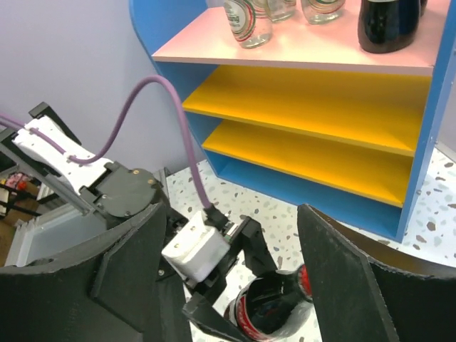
Prompt: How much lateral travel brings the tool tip in line with the dark red-capped cola bottle at (269, 310) in centimeters?
Response: right: 3.2 centimetres

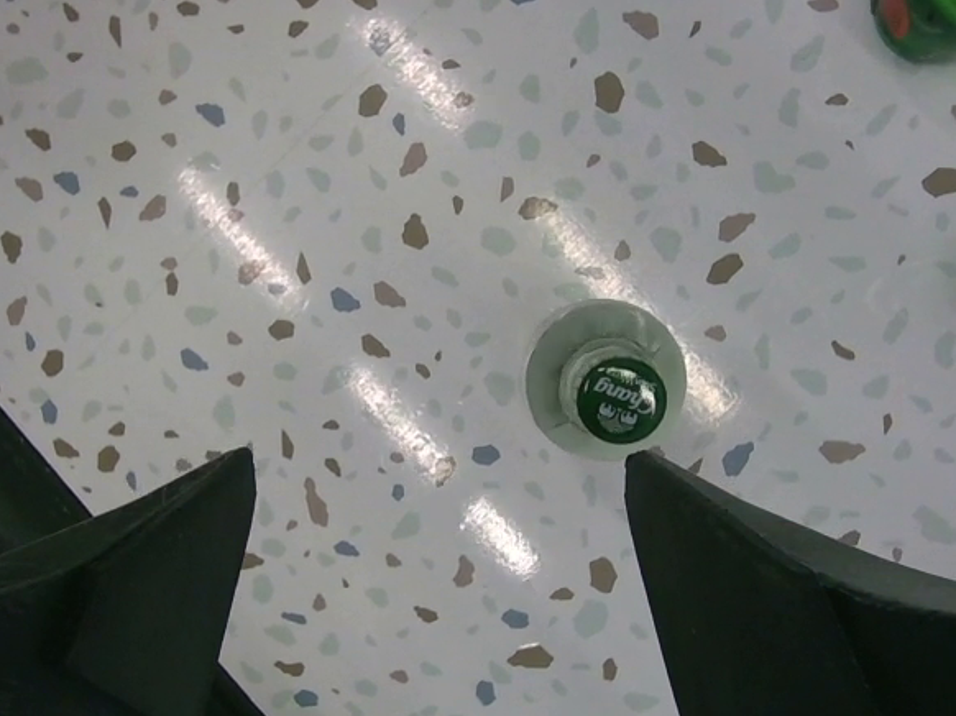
Prompt: How much lateral travel brings the tool tip in line with the green bottle at (914, 12) in centimeters?
Response: right: 21.6 centimetres

